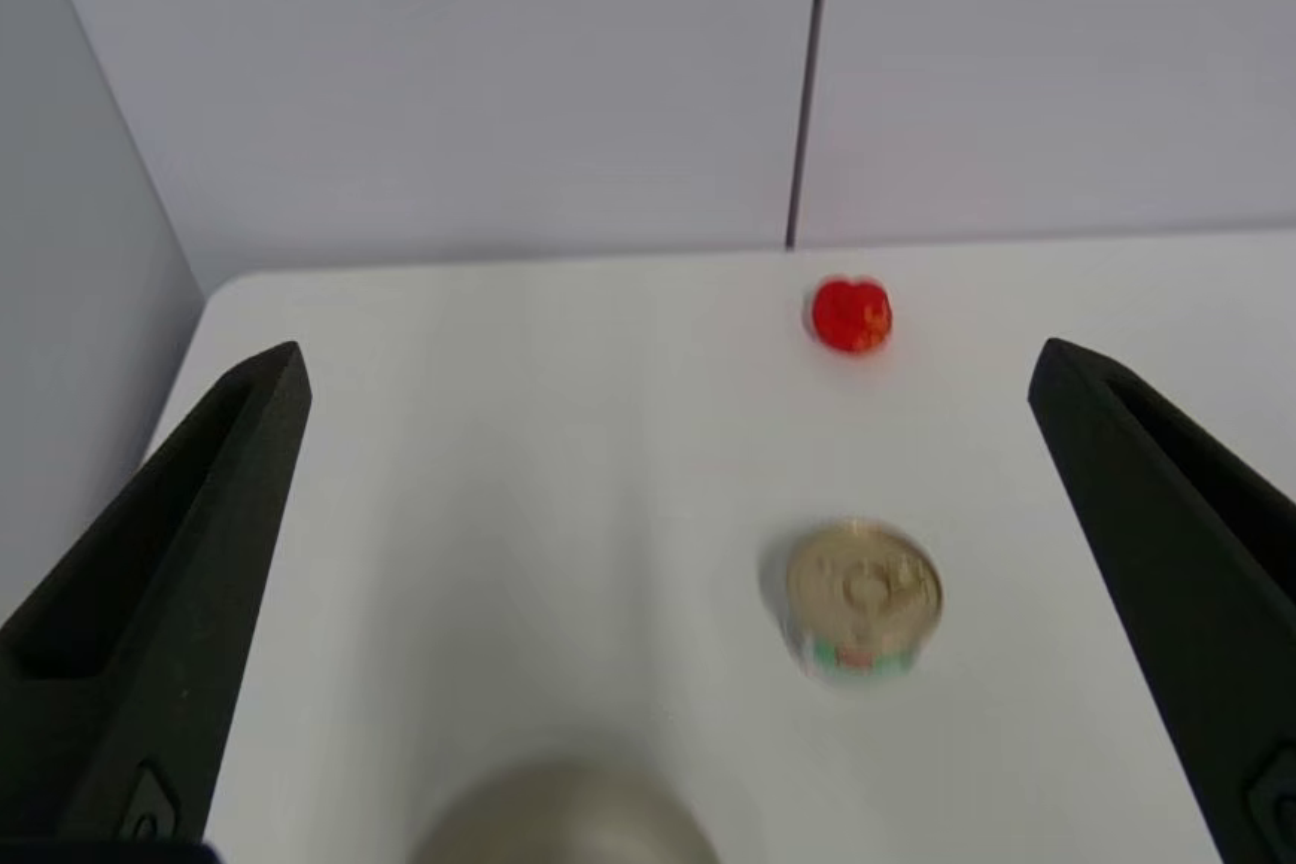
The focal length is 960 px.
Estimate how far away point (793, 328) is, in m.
0.570
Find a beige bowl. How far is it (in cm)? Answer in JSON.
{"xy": [566, 843], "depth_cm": 37.0}
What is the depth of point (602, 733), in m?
0.405
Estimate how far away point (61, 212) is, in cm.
48.5
